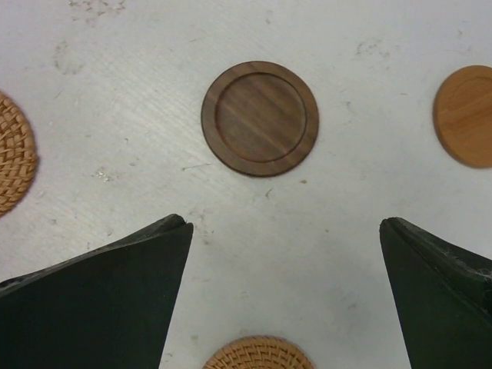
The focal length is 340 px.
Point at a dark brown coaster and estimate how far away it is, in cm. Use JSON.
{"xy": [260, 107], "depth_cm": 25.4}
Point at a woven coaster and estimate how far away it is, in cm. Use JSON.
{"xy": [1, 157], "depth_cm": 22.3}
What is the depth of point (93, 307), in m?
0.078
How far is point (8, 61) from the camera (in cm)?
23.1
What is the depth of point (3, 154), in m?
0.223
